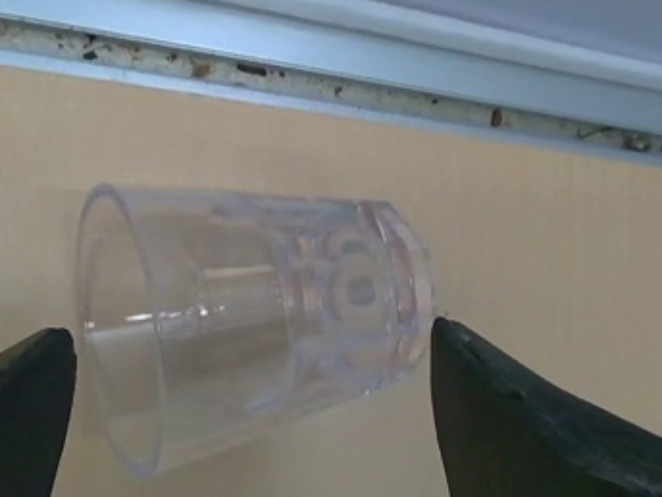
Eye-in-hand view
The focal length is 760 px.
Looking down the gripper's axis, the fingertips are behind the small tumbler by 3 cm.
